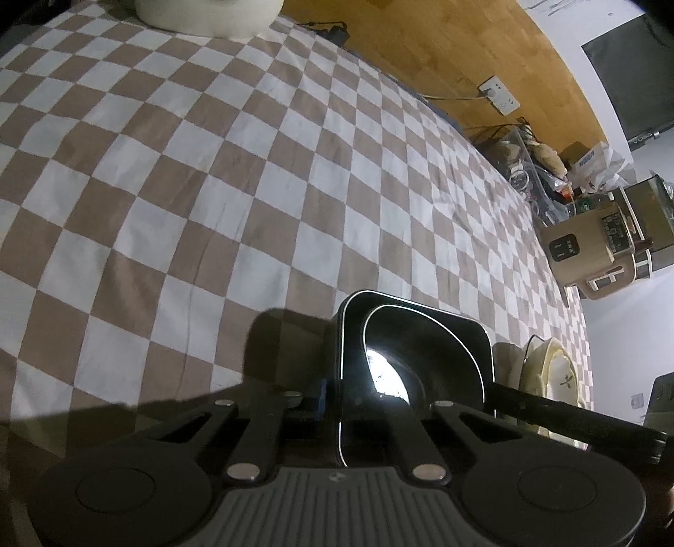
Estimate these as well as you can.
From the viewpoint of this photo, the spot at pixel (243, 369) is 0.18 m away.
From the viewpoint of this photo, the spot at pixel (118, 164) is 0.16 m away.
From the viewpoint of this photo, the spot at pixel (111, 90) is 0.16 m away.
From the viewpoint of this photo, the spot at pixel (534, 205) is 0.91 m away.
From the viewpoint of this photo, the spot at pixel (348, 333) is 0.18 m away.
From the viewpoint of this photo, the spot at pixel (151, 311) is 0.16 m away.
